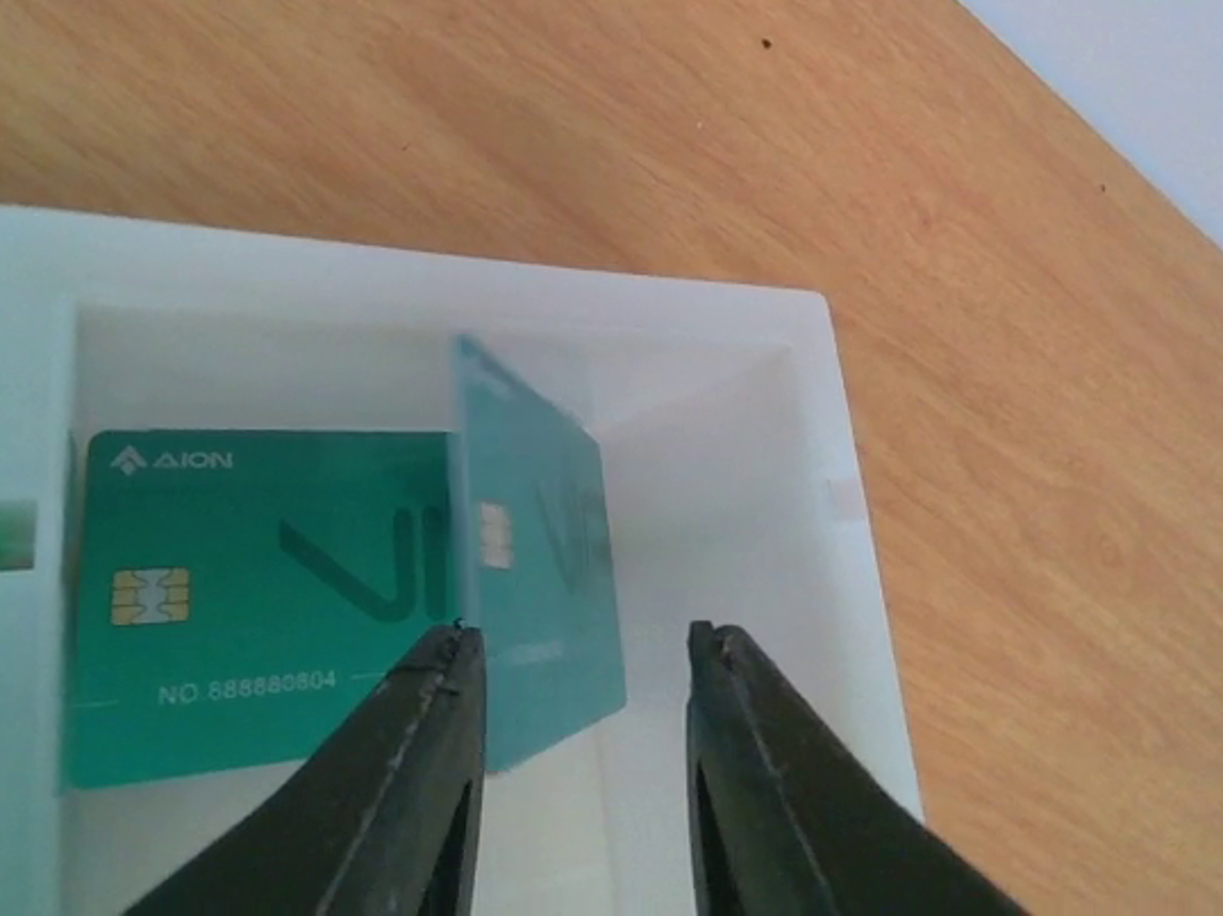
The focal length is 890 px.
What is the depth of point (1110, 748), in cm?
26.4
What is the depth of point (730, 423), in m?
0.15
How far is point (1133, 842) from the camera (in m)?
0.26
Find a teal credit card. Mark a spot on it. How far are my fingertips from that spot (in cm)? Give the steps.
Where the fingertips would meet: pixel (587, 678), depth ≈ 9.5 cm
Teal credit card: pixel (262, 569), depth ≈ 14.8 cm
Ahead = object depth - fingertip depth = 14.8 - 9.5 = 5.3 cm
Right of the fingertips ≈ -5.4 cm
Down from the fingertips ≈ 0.0 cm
Distance = sqrt(ahead^2 + right^2 + down^2) = sqrt(5.3^2 + (-5.4)^2 + 0.0^2) = 7.6 cm
